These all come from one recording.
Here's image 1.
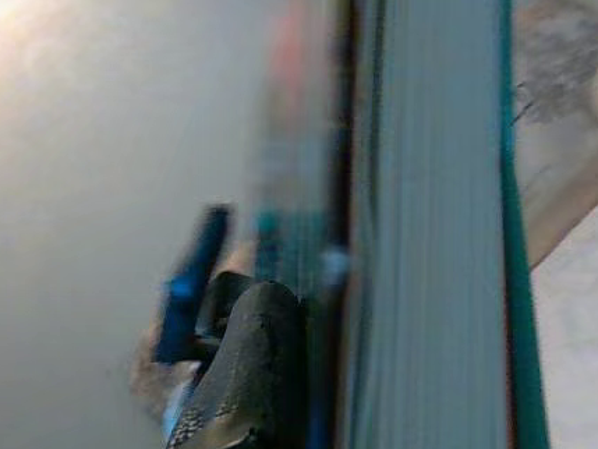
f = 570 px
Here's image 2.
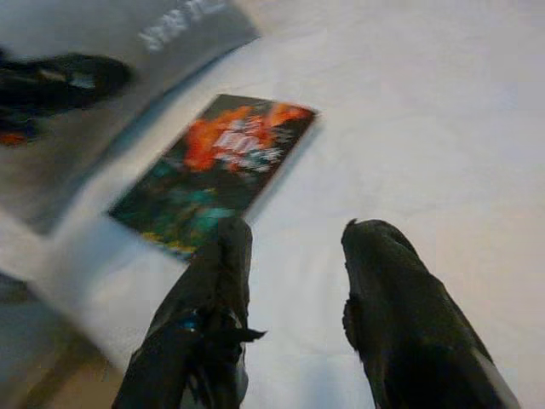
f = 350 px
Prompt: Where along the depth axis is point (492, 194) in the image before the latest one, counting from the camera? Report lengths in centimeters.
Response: approx. 7.1 centimeters

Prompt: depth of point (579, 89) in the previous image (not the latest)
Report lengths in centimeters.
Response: approx. 116.4 centimeters

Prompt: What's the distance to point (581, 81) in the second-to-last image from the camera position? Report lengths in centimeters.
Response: approx. 116.3 centimeters

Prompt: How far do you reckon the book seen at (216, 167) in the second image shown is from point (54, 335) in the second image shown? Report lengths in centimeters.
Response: approx. 78.2 centimeters

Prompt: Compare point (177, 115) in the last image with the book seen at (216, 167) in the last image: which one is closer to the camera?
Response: the book seen at (216, 167) in the last image

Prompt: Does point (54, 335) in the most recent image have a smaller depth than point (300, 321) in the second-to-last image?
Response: no

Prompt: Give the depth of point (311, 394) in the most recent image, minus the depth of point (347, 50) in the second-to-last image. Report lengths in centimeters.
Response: 16.0 centimeters

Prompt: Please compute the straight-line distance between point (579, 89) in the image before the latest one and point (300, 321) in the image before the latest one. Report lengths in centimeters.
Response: approx. 125.0 centimeters

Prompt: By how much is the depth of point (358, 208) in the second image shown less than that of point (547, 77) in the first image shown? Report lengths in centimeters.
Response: 86.9 centimeters

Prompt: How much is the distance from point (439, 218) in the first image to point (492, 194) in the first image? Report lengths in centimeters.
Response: approx. 0.7 centimeters

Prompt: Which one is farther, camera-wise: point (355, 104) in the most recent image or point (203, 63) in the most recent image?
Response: point (203, 63) in the most recent image

